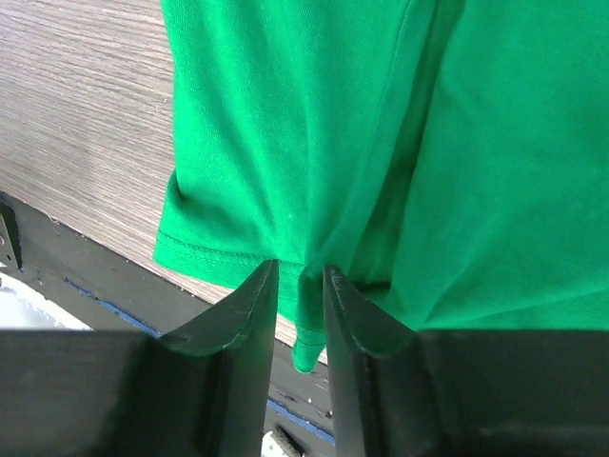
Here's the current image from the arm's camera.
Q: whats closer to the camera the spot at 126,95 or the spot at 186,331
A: spot at 186,331
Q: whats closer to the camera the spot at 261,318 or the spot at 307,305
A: spot at 261,318
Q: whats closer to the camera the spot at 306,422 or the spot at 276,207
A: spot at 276,207
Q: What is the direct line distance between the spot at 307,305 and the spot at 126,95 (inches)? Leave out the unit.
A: 6.0
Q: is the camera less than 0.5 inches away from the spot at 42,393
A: No.
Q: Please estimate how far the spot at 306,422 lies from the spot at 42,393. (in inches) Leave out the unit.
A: 9.8
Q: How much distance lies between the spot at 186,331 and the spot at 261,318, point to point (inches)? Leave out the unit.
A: 1.0
